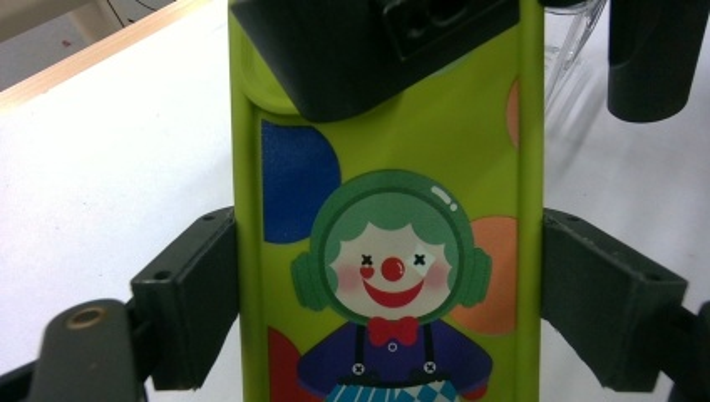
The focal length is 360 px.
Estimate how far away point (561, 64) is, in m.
0.200
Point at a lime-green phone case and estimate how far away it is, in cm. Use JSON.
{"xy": [394, 168], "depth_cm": 8.1}
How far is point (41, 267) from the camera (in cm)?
20.3
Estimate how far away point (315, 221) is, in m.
0.081
